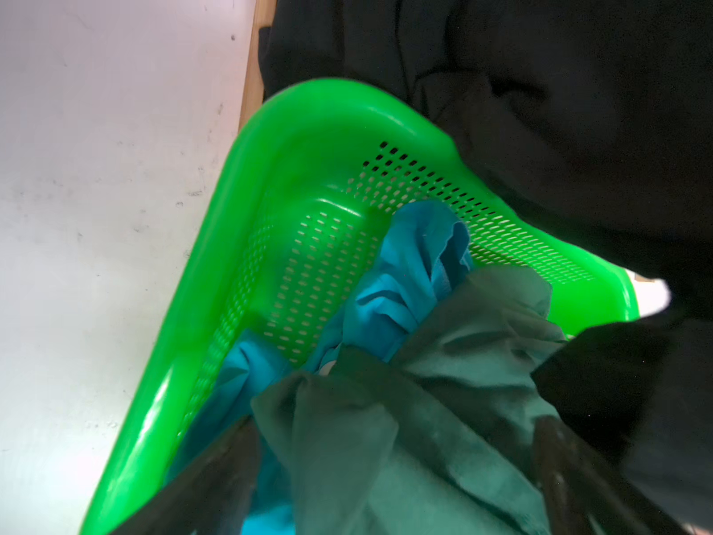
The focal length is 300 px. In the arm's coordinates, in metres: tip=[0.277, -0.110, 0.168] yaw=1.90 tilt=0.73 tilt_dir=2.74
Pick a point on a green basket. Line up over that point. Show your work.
Green basket: pixel (288, 153)
Where the gripper would land: (291, 344)
Error right in the image ≈ -0.020 m
Error up in the image ≈ 0.106 m
Image right, in the arm's axes = (cos(yaw), sin(yaw)) = (cos(1.90), sin(1.90)) = (-0.323, 0.946)
Image up, in the arm's axes = (-sin(yaw), cos(yaw)) = (-0.946, -0.323)
Move = error right · image right + error up · image up = -0.020 · (-0.323, 0.946) + 0.106 · (-0.946, -0.323) = (-0.094, -0.053) m
Target = tip + move = (0.277, -0.110) + (-0.094, -0.053) = (0.183, -0.163) m
Length of the move = √((-0.094)² + (-0.053)²) = 0.108 m
Lined up before the move (within 0.02 m)? 0.108 ≥ 0.02, so no
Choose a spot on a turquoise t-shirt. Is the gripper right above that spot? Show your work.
Turquoise t-shirt: pixel (403, 282)
Where the gripper would land: (291, 344)
Error right in the image ≈ 0.059 m
Error up in the image ≈ 0.043 m
Image right, in the arm's axes = (cos(yaw), sin(yaw)) = (cos(1.90), sin(1.90)) = (-0.323, 0.946)
Image up, in the arm's axes = (-sin(yaw), cos(yaw)) = (-0.946, -0.323)
Move = error right · image right + error up · image up = 0.059 · (-0.323, 0.946) + 0.043 · (-0.946, -0.323) = (-0.060, 0.042) m
Target = tip + move = (0.277, -0.110) + (-0.060, 0.042) = (0.217, -0.068) m
Length of the move = √((-0.060)² + 0.042²) = 0.073 m
Lined up (within 0.02 m)? 0.073 ≥ 0.02, so no
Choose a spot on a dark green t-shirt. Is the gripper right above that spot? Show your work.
Dark green t-shirt: pixel (426, 393)
Where the gripper would land: (291, 344)
Error right in the image ≈ 0.042 m
Error up in the image ≈ -0.008 m
Image right, in the arm's axes = (cos(yaw), sin(yaw)) = (cos(1.90), sin(1.90)) = (-0.323, 0.946)
Image up, in the arm's axes = (-sin(yaw), cos(yaw)) = (-0.946, -0.323)
Move = error right · image right + error up · image up = 0.042 · (-0.323, 0.946) + (-0.008) · (-0.946, -0.323) = (-0.006, 0.042) m
Target = tip + move = (0.277, -0.110) + (-0.006, 0.042) = (0.271, -0.068) m
Length of the move = √((-0.006)² + 0.042²) = 0.042 m
Lined up (within 0.02 m)? 0.042 ≥ 0.02, so no
